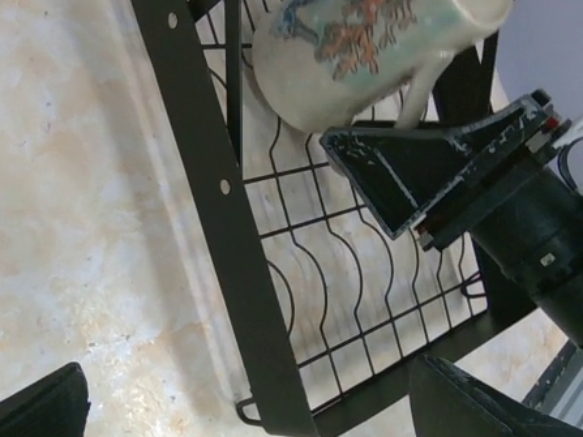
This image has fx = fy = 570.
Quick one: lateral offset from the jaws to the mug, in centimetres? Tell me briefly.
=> Approximately 5.2 centimetres to the right.
